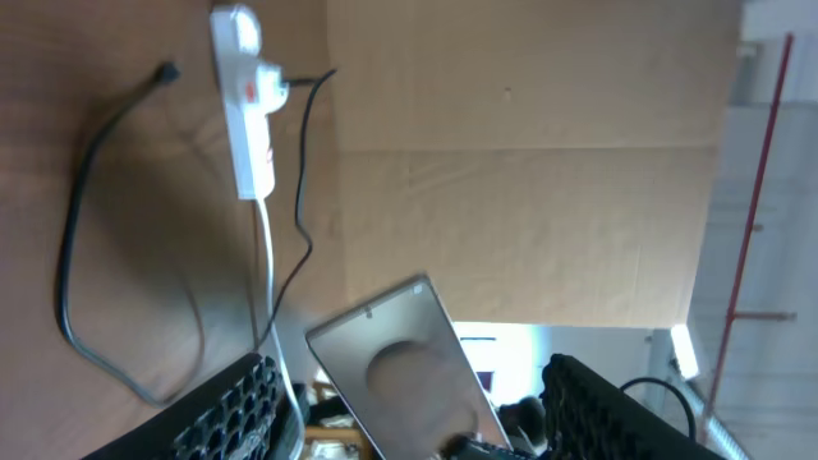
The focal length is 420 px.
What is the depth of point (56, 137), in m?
0.26
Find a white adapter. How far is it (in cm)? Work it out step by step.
Position in the image: (253, 87)
Endpoints: (224, 105), (288, 94)
Size in the image = sqrt((288 - 224)^2 + (105 - 94)^2) = 65 px
Physical size ≈ 7.0 cm
Depth = focal length * physical size / size in the image = 420 * 7.0 / 65 = 45.2 cm
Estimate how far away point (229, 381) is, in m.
0.08
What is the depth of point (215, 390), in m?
0.07
